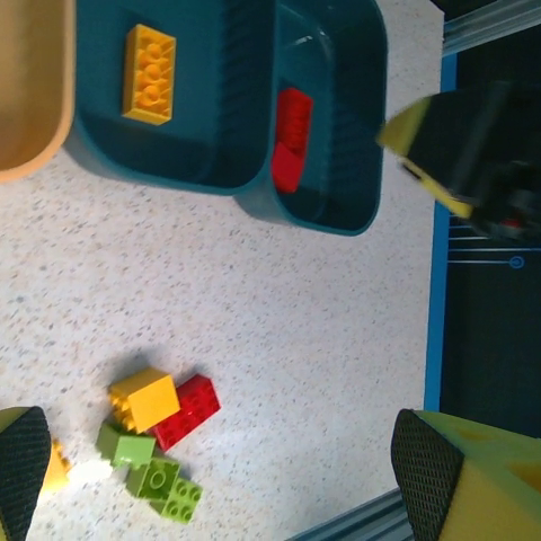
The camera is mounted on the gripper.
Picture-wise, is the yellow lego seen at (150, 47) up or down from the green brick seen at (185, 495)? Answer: up
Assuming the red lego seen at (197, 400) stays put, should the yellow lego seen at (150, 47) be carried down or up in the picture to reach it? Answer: down
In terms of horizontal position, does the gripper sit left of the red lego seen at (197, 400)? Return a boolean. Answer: false
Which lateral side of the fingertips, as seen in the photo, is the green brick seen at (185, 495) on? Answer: left
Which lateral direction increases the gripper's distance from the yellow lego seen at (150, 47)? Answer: right
